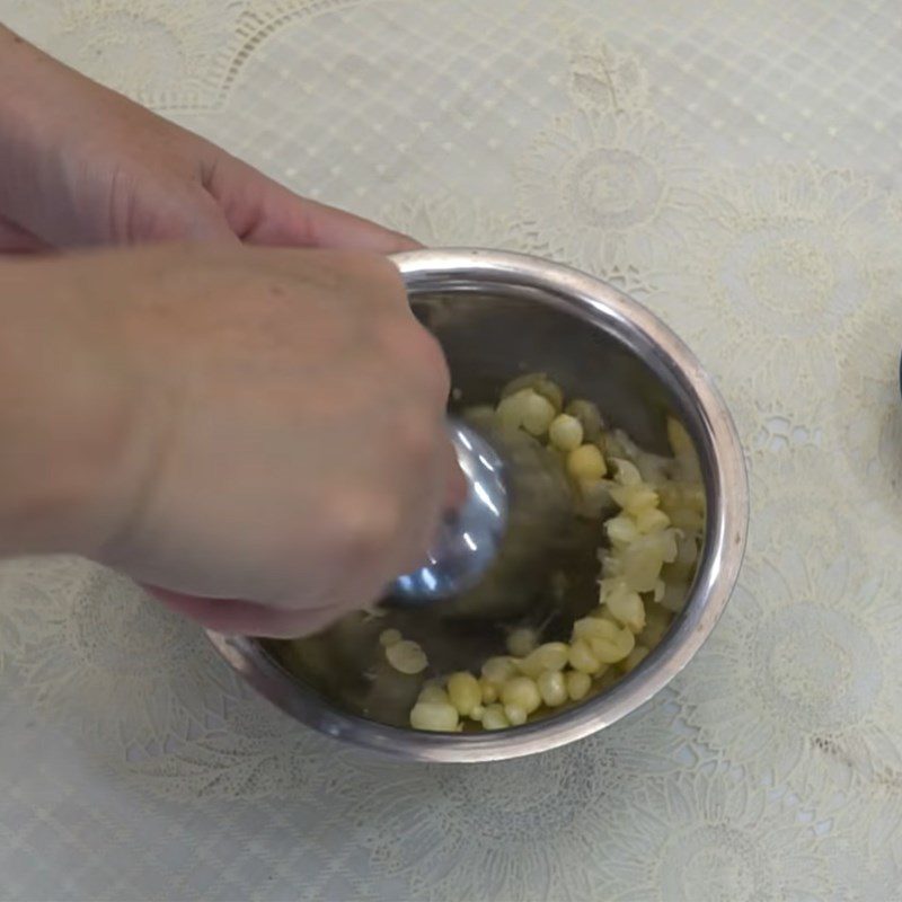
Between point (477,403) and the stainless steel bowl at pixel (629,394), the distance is 6.1 cm.
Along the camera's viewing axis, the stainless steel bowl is 58.3 cm out.
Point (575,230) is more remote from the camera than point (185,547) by 24.7 cm.
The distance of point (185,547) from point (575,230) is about 28.9 cm.
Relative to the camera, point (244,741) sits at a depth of 57.9 cm.
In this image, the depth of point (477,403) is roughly 61.6 cm.
